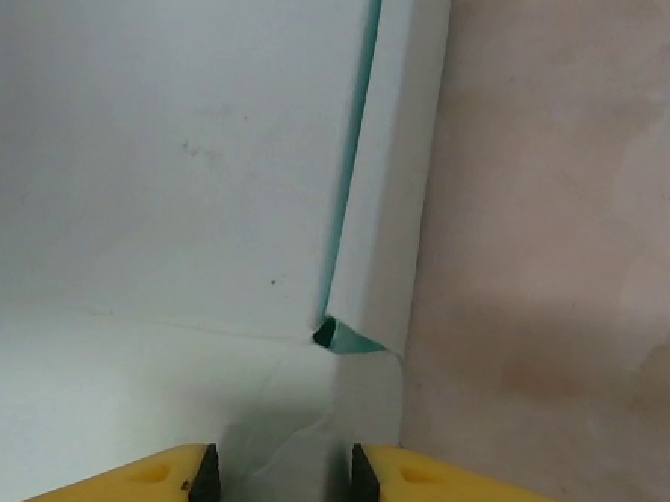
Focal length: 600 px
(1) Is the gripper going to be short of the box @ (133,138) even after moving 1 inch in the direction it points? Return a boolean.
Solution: True
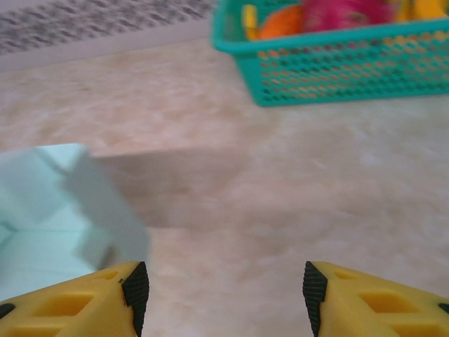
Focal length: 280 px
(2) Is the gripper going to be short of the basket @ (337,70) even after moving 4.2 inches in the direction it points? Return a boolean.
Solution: True
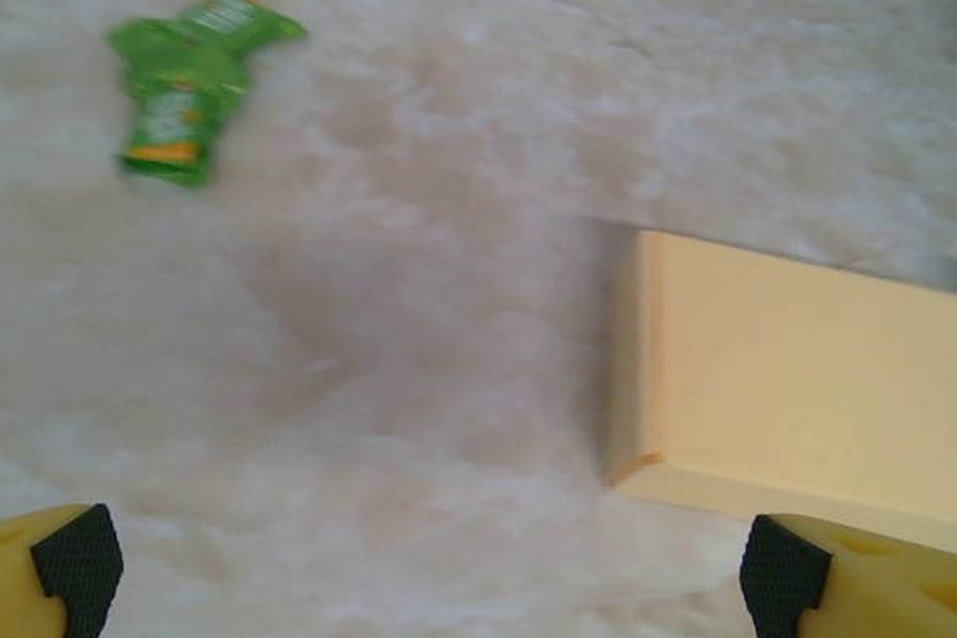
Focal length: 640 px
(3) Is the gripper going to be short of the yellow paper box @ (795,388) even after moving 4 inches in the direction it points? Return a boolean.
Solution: True
